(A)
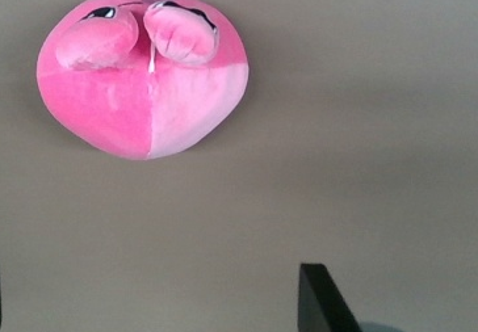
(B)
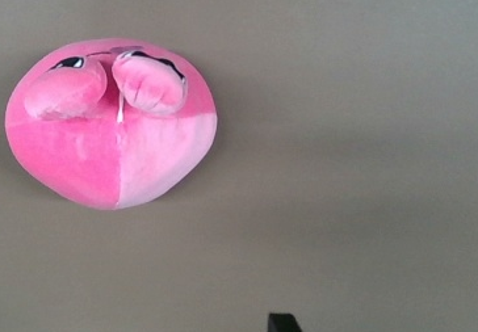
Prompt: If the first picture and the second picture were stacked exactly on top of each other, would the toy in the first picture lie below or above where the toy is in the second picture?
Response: above

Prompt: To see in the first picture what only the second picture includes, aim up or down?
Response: up

